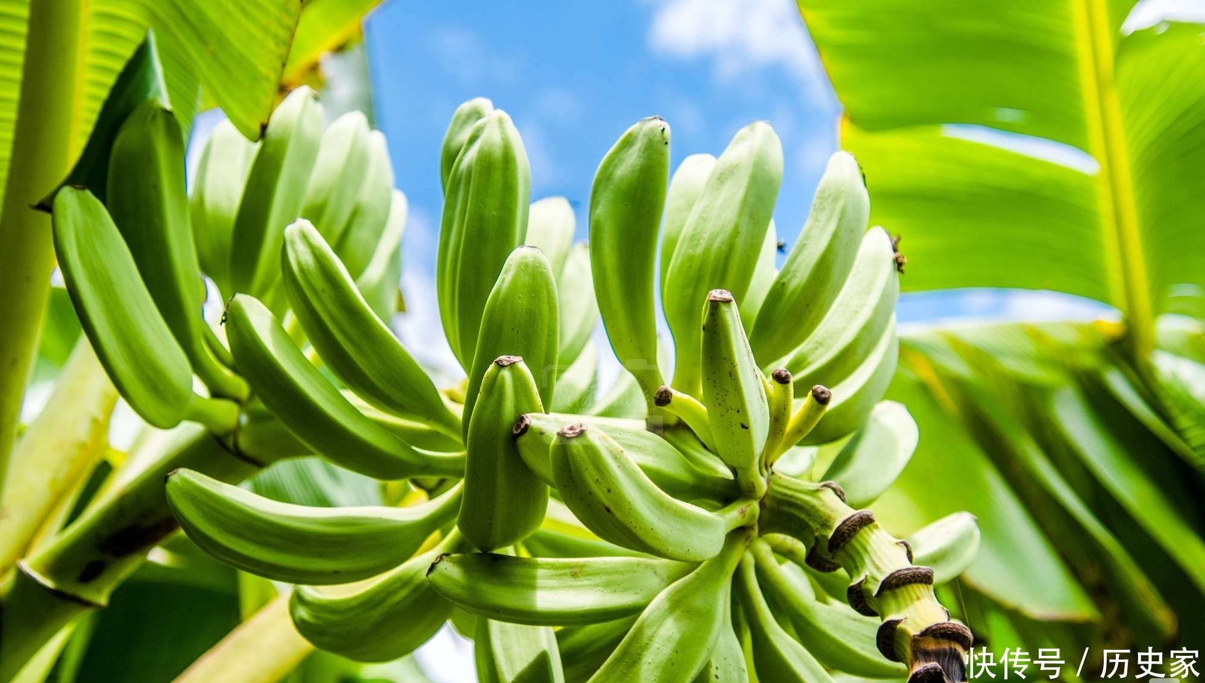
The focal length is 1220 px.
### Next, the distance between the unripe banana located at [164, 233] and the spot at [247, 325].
approx. 86 mm

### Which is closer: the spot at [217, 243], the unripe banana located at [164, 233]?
the unripe banana located at [164, 233]

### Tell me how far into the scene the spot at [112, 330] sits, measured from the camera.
approx. 558 mm

